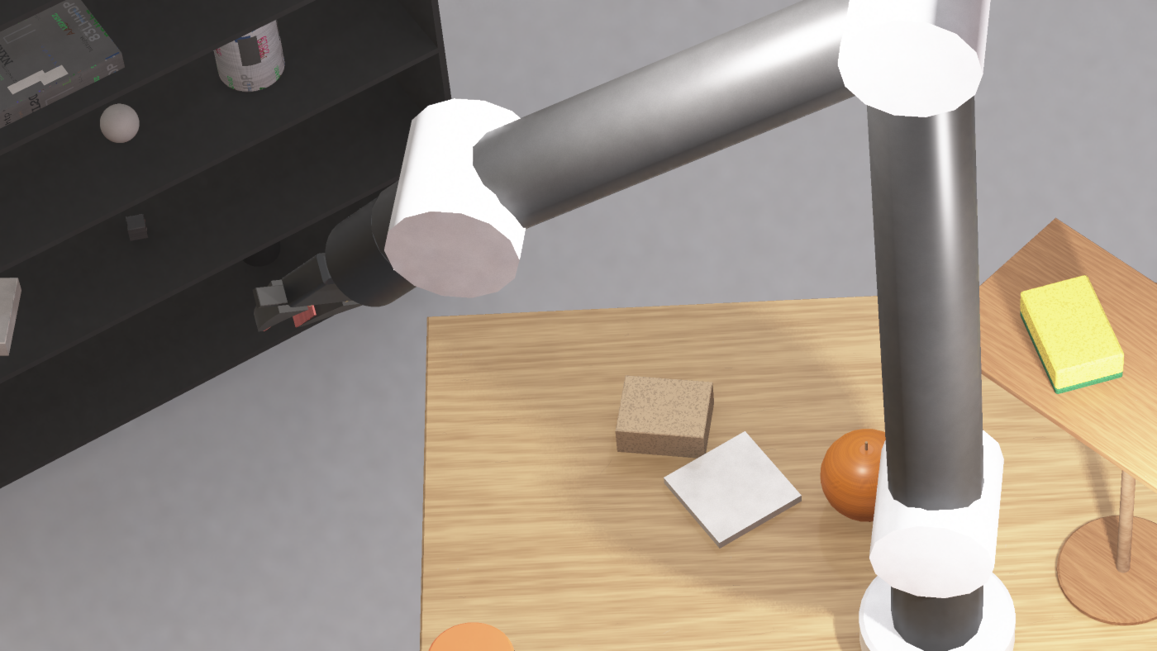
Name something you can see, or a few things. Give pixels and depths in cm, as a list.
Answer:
- tile [732, 489]: 357.7 cm
- box [664, 416]: 360.2 cm

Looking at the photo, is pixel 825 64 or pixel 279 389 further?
pixel 279 389

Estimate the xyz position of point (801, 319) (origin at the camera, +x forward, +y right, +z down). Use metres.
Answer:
(3.700, 0.201, -0.006)

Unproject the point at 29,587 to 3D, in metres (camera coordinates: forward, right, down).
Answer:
(4.551, -0.608, 0.291)

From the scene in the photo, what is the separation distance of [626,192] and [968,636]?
4.942ft

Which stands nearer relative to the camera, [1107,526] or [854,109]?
[1107,526]

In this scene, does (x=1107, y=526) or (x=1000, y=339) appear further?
(x=1107, y=526)

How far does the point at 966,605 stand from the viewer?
338.6cm

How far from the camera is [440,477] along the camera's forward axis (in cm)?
361.7

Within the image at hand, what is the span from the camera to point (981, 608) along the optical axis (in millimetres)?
3425

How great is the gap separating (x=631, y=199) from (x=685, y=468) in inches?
50.25

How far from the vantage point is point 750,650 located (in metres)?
3.481

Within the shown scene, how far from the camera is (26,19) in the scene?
434.7cm

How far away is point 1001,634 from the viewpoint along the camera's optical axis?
11.260 ft

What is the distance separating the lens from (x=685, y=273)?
187.64 inches

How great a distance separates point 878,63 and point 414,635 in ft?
5.778

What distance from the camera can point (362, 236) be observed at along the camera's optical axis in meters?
3.076

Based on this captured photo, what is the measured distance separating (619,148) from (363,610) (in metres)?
1.649
